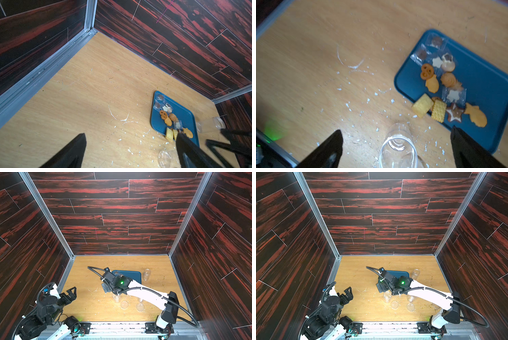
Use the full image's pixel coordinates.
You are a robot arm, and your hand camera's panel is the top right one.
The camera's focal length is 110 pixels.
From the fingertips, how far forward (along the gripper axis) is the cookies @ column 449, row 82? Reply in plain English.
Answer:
20.7cm.
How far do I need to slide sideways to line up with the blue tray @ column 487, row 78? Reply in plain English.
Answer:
Close to 26.5cm to the right.
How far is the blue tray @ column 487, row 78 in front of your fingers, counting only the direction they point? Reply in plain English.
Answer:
Looks like 22.9cm.
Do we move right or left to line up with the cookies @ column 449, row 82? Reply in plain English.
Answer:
Right!
